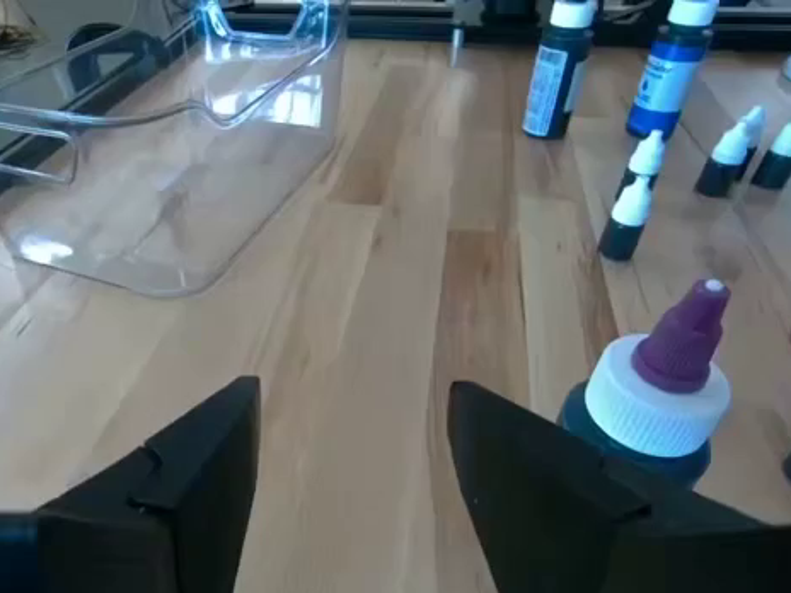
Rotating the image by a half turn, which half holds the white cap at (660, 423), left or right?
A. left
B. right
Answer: A
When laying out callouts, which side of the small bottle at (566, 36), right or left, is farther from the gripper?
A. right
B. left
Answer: A
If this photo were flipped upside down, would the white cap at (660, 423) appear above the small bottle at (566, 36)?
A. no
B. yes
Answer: B
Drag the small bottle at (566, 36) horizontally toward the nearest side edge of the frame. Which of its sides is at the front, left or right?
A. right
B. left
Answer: A
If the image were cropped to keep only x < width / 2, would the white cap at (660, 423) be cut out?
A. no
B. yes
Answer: B
